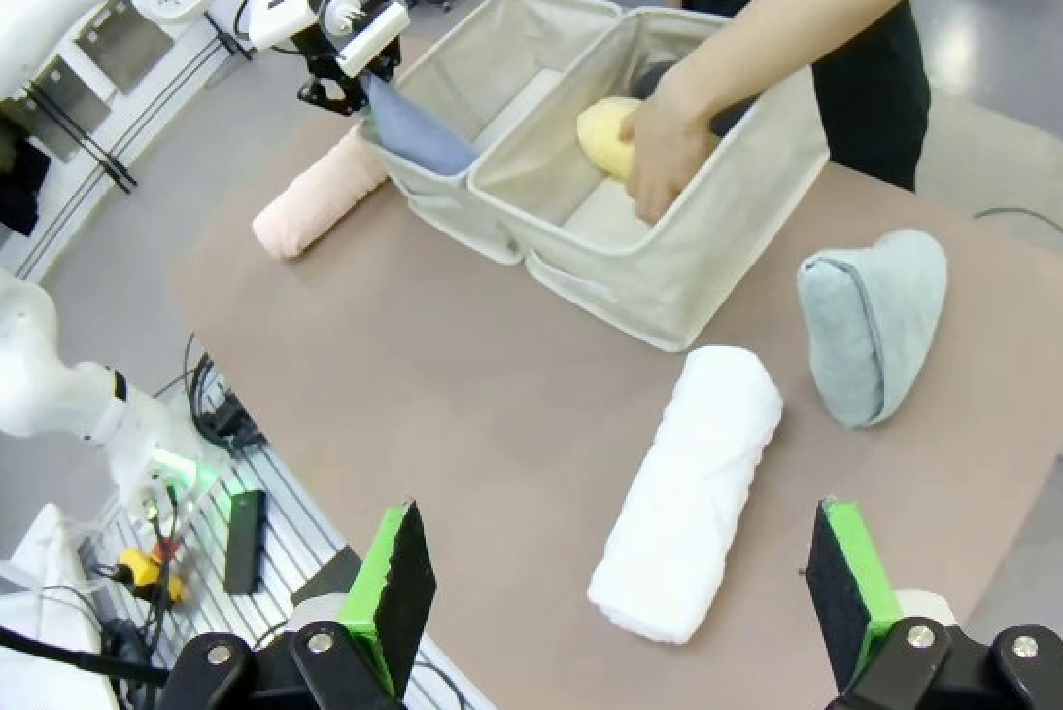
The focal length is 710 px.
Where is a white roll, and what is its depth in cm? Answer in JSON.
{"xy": [657, 576], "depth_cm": 46.3}
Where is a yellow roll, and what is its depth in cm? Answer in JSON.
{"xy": [601, 119], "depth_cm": 70.4}
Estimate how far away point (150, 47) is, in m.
3.328
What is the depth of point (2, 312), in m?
0.664
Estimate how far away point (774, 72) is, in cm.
52.1
